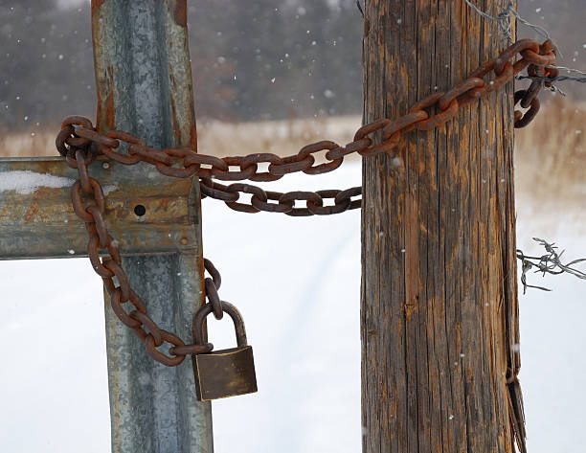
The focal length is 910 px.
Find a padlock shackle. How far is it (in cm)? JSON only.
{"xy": [226, 309], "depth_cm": 75.4}
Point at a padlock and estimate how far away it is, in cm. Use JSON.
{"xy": [223, 361], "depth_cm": 73.6}
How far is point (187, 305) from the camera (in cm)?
74.5
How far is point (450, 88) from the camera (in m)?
0.675
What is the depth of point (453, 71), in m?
0.677
